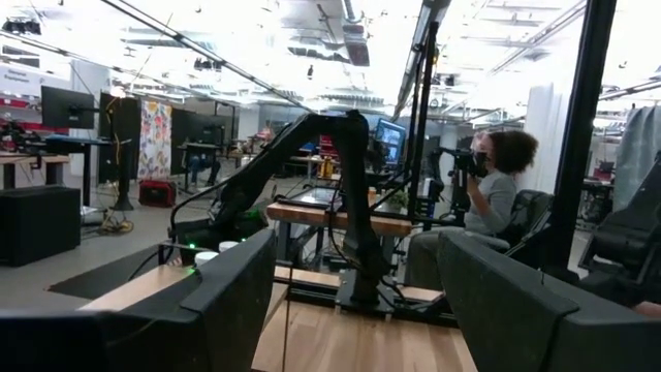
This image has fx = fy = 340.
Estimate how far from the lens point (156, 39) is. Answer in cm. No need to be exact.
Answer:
Relative to the camera, point (156, 39) sits at a depth of 481 cm.
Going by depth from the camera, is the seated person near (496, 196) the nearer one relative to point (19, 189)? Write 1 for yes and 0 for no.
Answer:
1
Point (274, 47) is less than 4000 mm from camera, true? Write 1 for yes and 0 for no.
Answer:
0
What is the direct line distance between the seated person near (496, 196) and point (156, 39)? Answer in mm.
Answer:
The direct distance between the seated person near (496, 196) and point (156, 39) works out to 5109 mm.
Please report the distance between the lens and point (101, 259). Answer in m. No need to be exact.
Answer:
The range from the camera to point (101, 259) is 2.74 m.
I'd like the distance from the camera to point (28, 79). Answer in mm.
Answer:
Point (28, 79) is at a depth of 4161 mm.
